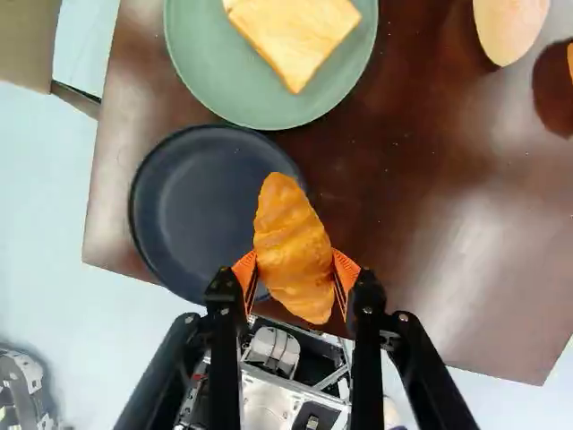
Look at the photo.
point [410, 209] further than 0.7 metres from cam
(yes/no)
no

